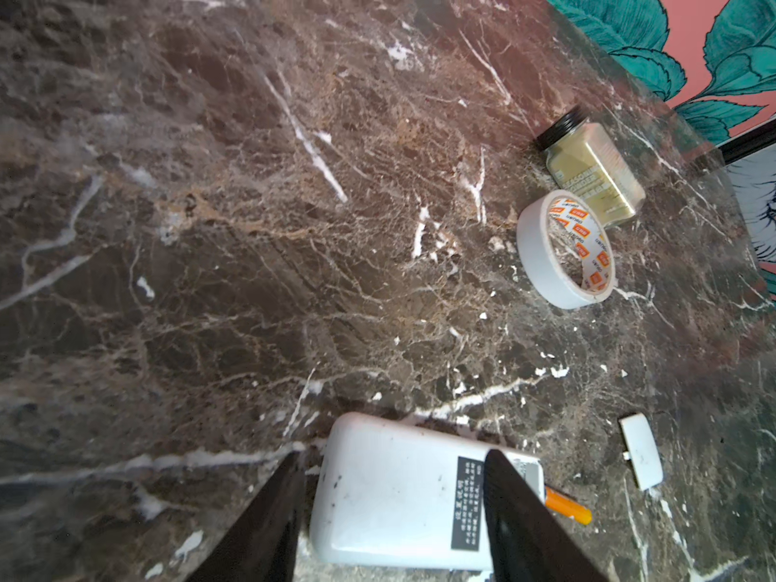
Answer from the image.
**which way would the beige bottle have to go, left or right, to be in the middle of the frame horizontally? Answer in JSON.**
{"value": "left"}

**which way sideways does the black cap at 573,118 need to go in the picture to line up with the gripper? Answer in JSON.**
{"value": "left"}

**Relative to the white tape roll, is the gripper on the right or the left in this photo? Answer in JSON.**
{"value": "left"}

